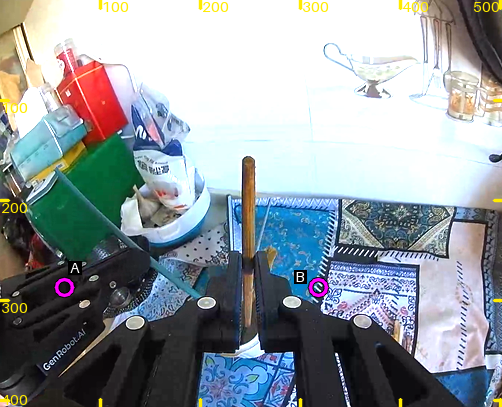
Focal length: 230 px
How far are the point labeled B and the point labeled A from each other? Looks like 35.4cm.
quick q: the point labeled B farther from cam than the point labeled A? Yes
